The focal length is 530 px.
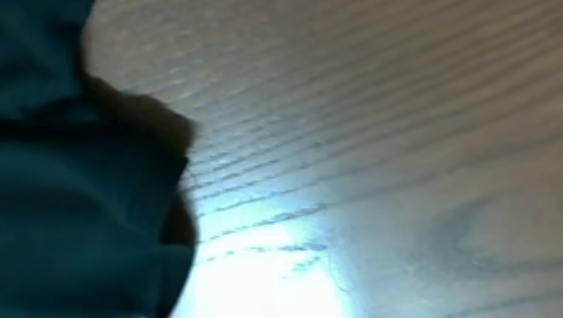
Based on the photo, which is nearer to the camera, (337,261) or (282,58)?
(282,58)

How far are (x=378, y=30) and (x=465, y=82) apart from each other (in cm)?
4.1

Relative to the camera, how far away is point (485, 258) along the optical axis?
23.0 cm

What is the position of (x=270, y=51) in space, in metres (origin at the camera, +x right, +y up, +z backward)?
(-0.004, 0.041, -0.209)

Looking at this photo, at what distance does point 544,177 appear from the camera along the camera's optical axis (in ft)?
0.717

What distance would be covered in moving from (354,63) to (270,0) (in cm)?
3.9

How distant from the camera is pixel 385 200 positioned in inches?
8.83

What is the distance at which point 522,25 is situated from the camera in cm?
20.3

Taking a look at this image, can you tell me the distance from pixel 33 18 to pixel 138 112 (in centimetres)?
5.0

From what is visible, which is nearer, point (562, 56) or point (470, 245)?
point (562, 56)

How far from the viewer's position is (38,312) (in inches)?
8.85

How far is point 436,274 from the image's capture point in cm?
23.3

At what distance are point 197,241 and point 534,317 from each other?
0.160 m

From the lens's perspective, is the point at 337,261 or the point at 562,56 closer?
the point at 562,56

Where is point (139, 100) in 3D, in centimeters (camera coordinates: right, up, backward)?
(-5.5, 2.2, -21.7)

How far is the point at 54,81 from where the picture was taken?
0.215 metres

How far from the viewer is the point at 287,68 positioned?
0.211 meters

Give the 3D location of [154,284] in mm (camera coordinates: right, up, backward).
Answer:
(-53, -53, -224)

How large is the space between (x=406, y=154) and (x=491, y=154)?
0.118 ft

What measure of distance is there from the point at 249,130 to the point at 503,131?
10.4cm

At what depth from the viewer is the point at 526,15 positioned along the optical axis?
0.202 m
